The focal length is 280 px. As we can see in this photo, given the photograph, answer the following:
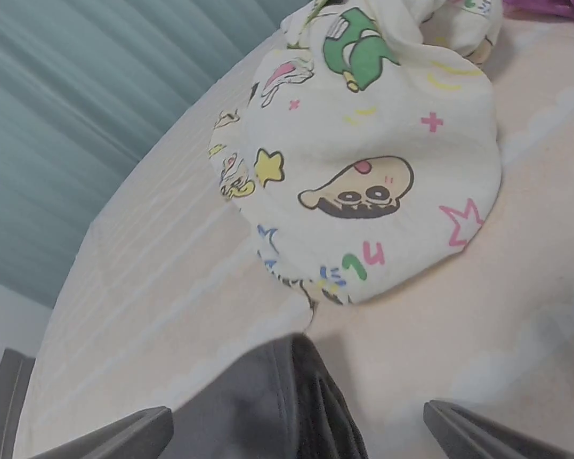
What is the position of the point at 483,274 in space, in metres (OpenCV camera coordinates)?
(0.080, 0.016, 0.097)

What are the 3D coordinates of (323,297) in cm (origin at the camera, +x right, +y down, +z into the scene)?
(1.6, 2.9, 11.5)

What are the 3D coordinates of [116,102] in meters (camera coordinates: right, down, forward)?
(-0.852, -0.665, 1.229)

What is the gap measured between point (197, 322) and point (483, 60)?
273mm

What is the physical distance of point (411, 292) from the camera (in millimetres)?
113

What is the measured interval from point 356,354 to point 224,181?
0.161 m

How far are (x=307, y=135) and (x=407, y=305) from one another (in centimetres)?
9.2

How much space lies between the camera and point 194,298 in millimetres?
218

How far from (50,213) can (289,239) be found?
1.987 m

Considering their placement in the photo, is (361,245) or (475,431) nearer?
(475,431)

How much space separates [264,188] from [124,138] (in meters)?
1.543

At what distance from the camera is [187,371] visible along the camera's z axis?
0.172 m

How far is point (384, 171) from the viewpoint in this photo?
0.125 meters

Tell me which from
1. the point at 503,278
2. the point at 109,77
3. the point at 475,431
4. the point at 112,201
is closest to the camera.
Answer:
the point at 475,431

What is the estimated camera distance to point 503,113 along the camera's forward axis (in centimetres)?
13.4

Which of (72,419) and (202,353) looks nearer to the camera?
(202,353)

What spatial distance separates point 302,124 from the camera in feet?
0.450

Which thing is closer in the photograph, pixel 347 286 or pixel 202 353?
pixel 347 286

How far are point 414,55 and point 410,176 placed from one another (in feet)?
0.179

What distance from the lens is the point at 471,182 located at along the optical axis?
4.20 inches

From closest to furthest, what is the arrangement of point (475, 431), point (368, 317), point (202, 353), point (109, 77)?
point (475, 431) < point (368, 317) < point (202, 353) < point (109, 77)

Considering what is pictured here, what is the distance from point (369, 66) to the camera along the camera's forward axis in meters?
0.109

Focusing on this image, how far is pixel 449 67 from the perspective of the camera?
0.105 m
